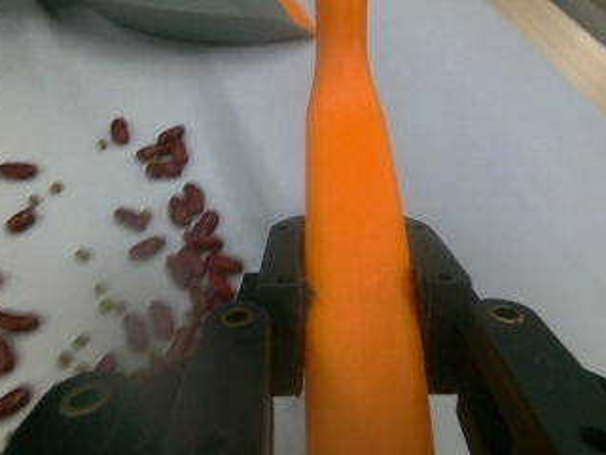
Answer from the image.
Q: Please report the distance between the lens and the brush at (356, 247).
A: roughly 3.0 in
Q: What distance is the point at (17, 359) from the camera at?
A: roughly 5.9 in
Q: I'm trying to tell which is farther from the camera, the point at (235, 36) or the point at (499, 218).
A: the point at (235, 36)
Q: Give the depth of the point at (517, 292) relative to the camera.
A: roughly 7.3 in
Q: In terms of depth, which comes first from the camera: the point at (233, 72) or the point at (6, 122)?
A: the point at (6, 122)
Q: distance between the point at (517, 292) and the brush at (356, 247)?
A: roughly 5.6 in
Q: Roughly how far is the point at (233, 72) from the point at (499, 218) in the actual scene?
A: roughly 6.6 in
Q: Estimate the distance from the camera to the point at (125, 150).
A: roughly 8.1 in
